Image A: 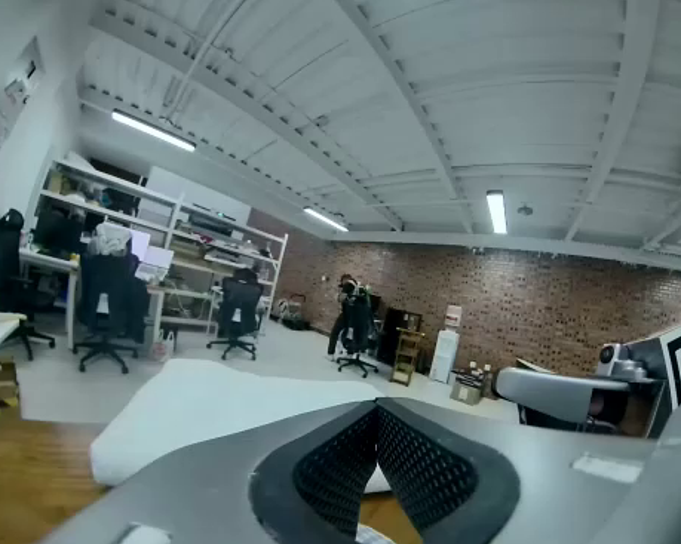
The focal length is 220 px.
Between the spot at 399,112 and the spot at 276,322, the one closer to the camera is the spot at 399,112.
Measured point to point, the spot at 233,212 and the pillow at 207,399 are 21.4 feet apart.
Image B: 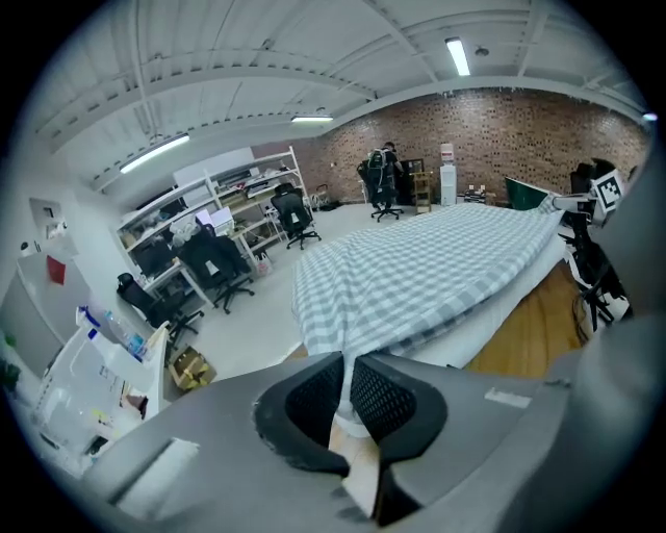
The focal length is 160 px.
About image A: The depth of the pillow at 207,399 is 1.3 feet.
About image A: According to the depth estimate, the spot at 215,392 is 1.4 feet from the camera.
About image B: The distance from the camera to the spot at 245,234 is 9.8 feet.
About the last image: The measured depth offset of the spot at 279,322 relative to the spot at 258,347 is 0.7 feet.
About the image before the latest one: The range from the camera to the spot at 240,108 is 6.5 feet.
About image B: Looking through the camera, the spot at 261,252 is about 7.4 feet away.
